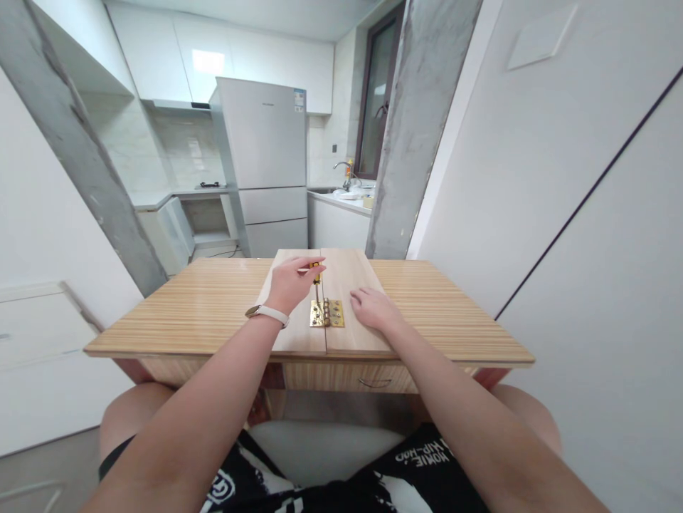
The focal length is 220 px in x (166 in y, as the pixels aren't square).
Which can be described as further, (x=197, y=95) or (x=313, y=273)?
(x=197, y=95)

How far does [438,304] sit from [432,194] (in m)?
0.497

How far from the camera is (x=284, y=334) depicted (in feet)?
1.463

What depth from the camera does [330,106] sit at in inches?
81.39

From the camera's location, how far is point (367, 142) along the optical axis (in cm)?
208.8

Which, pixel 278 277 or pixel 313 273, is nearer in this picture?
pixel 278 277

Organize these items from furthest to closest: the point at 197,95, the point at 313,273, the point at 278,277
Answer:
1. the point at 197,95
2. the point at 313,273
3. the point at 278,277

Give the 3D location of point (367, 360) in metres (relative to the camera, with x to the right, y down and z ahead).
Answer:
(0.047, 0.268, 0.446)

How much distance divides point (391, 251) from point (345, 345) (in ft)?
2.271

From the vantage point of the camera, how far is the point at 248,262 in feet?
2.693

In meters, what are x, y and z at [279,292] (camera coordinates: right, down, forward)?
(-0.107, 0.081, 0.371)

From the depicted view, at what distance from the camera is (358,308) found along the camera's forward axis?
506mm

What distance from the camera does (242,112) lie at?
3.922 feet

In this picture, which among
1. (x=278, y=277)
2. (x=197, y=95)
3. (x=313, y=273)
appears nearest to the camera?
(x=278, y=277)

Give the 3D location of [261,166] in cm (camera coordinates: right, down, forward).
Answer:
(-53.8, -80.0, 141.2)

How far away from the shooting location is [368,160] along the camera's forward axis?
2235mm

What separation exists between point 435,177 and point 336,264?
1.652ft

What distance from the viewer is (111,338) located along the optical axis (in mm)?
411

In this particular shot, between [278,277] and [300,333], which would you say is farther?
[300,333]

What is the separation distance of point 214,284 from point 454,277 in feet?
3.250

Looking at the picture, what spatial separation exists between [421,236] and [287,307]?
0.724m

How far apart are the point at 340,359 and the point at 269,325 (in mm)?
197

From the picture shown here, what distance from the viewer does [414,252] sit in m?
0.974
